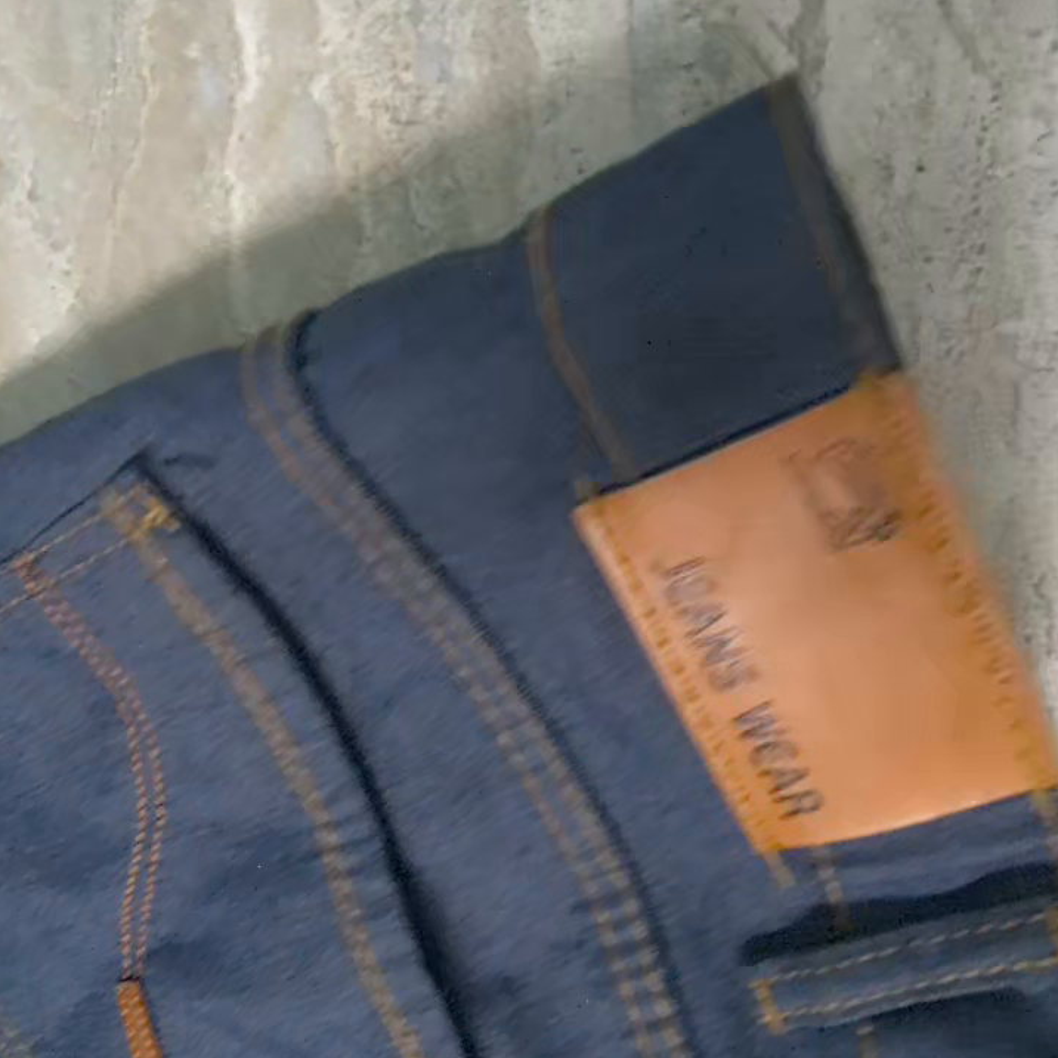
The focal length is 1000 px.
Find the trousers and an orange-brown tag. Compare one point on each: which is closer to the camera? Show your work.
Trousers: at (172, 763), depth ≈ 21.2 cm
Orange-brown tag: at (792, 566), depth ≈ 16.5 cm
Depths: 16.5 < 21.2
Closer to the camera: orange-brown tag
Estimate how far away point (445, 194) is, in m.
0.195
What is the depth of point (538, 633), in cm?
18.4
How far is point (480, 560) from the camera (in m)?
0.186
